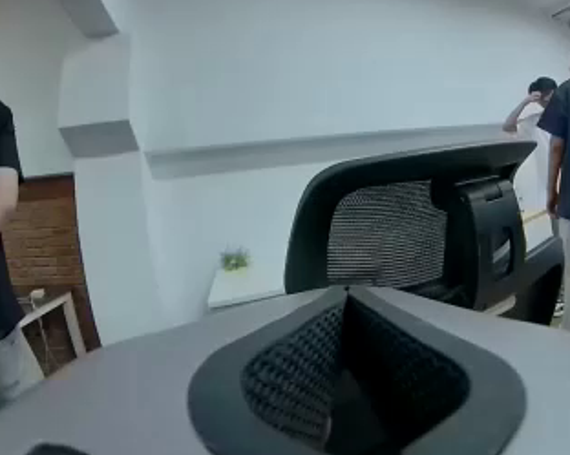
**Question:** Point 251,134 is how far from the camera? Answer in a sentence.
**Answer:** Relative to the camera, point 251,134 sits at a depth of 159 centimeters.

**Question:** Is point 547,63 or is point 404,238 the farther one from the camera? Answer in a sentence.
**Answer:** Of point 547,63 and point 404,238, the one farther from the camera is point 547,63.

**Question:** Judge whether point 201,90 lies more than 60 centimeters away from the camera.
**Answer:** Yes.

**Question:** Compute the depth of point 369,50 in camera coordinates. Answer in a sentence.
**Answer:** Judging by eye, point 369,50 is 165 centimeters from the camera.

